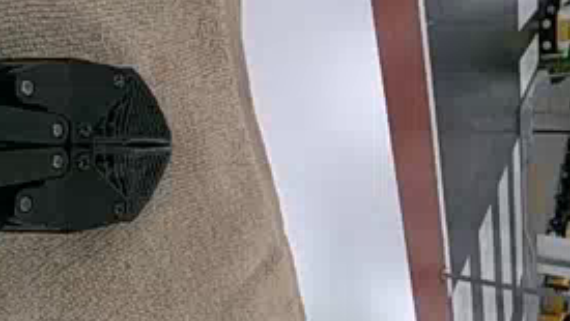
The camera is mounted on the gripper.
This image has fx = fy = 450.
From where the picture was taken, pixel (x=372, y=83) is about 0.360 metres away.
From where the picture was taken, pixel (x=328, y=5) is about 0.302 metres away.
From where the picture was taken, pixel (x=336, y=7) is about 0.310 metres away.
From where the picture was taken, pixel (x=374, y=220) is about 0.381 metres away.
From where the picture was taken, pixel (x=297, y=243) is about 0.296 metres away.
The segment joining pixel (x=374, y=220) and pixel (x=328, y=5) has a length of 0.182 metres.
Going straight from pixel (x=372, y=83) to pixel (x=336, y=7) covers 0.076 metres.
